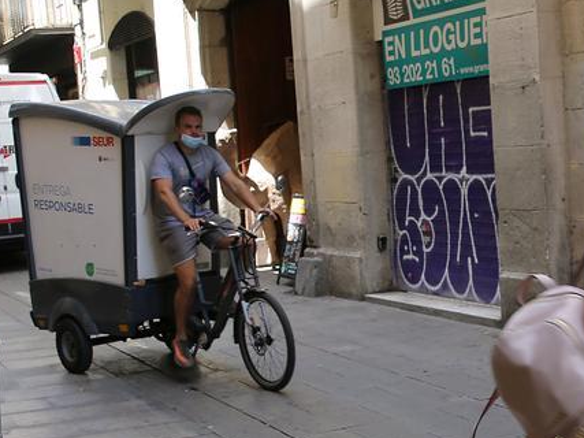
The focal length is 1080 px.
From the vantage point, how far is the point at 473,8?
9.43 m

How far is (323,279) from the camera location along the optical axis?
1156cm

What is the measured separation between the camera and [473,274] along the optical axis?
9.86 metres

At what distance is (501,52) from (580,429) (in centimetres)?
722

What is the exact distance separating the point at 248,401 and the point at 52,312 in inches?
82.3

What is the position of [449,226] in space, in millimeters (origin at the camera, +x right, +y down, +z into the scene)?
(1489, 70, 10146)

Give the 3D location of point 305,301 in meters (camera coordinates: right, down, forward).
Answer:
(0.16, 0.85, 11.18)

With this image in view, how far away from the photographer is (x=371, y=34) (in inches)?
436

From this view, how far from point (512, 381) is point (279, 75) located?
45.6 ft

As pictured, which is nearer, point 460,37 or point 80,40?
point 460,37

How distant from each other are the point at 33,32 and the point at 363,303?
13.2 meters

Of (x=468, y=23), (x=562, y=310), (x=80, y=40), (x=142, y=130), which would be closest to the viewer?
(x=562, y=310)

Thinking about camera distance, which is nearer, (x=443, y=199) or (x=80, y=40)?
(x=443, y=199)

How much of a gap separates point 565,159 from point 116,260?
3449 millimetres

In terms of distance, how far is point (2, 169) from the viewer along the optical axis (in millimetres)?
15912

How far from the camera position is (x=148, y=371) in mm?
8128

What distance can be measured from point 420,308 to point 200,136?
3.29m

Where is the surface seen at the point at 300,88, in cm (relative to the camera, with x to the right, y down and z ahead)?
(11, -143, 1203)

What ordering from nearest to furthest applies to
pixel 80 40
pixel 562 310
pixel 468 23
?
pixel 562 310 → pixel 468 23 → pixel 80 40

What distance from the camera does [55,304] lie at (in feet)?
27.3

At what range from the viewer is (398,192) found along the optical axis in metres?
11.0

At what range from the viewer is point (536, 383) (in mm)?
1819
